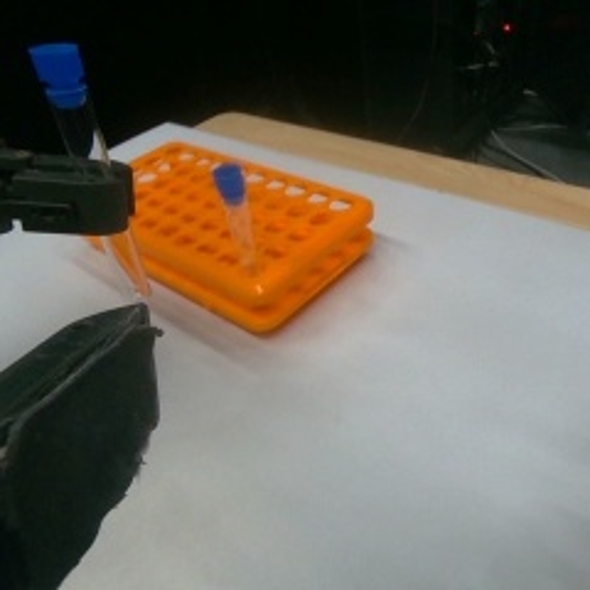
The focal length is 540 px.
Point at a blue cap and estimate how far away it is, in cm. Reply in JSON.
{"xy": [55, 55], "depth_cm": 18.7}
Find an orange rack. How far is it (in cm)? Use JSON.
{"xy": [313, 234], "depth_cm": 35.9}
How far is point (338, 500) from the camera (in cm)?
26.2
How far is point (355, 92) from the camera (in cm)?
162.5
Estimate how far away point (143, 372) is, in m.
0.082
